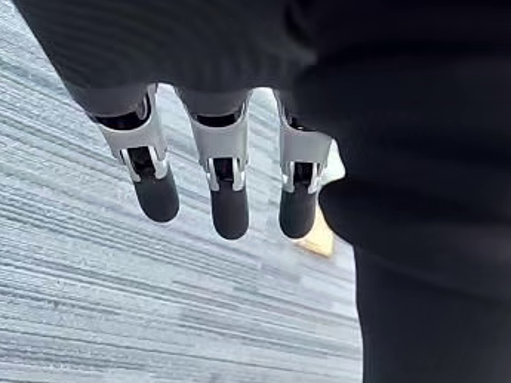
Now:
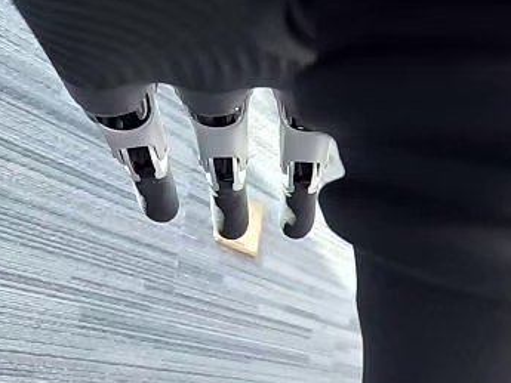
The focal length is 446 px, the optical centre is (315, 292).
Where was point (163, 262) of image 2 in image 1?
[248, 265]
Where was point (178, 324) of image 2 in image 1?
[262, 322]
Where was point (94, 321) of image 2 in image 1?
[191, 320]
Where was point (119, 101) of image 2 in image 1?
on the gripper
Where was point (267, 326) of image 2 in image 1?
[340, 323]
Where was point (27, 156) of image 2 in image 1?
hidden
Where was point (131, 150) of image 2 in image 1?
on the gripper
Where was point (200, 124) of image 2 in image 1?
on the gripper
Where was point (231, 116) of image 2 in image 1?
on the gripper
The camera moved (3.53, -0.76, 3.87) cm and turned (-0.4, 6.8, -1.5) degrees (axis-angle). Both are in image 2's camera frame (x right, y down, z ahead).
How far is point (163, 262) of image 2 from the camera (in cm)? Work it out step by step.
Same point in image 1: (248, 265)
Lens distortion: small
Without the rotation = (248, 265) rotated by (0.4, -6.8, 1.5) degrees = (193, 259)
Disparity in x = 193 - 163 = 30 px
Pixels from centre = 193 - 315 = -122 px
Depth = (focal length · move right - pixels from centre · move ahead) / disparity = (446 · 3.53 - (-122) · 3.87) / 30 = (1574.38 - (-472.14)) / 30 = 2046.52 / 30 = 68.2 cm
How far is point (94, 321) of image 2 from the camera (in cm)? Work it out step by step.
Same point in image 1: (191, 320)
Lens distortion: small
Without the rotation = (191, 320) rotated by (0.4, -6.8, 1.5) degrees = (131, 314)
Disparity in x = 131 - 94 = 37 px
Pixels from centre = 131 - 315 = -184 px
Depth = (focal length · move right - pixels from centre · move ahead) / disparity = (446 · 3.53 - (-184) · 3.87) / 37 = (1574.38 - (-712.08)) / 37 = 2286.46 / 37 = 61.8 cm
